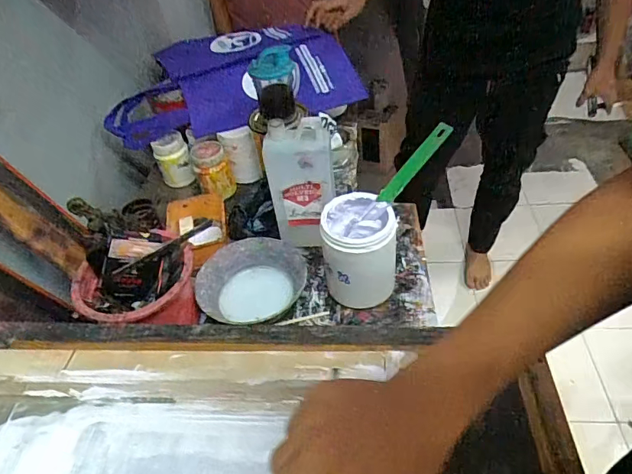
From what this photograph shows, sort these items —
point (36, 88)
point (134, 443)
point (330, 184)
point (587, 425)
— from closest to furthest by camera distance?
point (134, 443), point (330, 184), point (36, 88), point (587, 425)

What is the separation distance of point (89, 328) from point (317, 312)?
0.304 metres

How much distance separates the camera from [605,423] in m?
1.276

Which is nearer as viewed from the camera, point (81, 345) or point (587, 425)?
point (81, 345)

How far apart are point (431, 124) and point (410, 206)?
656 millimetres

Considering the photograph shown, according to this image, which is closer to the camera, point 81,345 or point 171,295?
point 81,345

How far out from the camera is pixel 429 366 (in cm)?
29.8

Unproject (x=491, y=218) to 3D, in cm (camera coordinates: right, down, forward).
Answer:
(63.6, -6.8, 167.2)

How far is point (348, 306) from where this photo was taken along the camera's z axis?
0.676m

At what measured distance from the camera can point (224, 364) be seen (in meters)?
0.422

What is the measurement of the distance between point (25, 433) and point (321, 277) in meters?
0.424

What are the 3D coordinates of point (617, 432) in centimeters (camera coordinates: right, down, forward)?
(82.3, 53.4, 126.3)

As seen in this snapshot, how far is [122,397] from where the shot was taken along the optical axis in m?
0.437

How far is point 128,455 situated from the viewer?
1.316ft

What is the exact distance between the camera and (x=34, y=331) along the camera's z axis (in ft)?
1.657

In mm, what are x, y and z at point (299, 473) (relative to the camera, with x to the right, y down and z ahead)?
(-10, 143, 279)

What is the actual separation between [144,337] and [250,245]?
252 millimetres

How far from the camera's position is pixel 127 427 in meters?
0.417

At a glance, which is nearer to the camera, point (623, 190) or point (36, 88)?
point (623, 190)

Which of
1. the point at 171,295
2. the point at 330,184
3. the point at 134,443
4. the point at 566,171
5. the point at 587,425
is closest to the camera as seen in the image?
the point at 134,443

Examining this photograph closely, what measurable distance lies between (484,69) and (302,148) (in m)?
0.665

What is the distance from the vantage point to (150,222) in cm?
80.7

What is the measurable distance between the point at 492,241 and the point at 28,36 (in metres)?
1.537
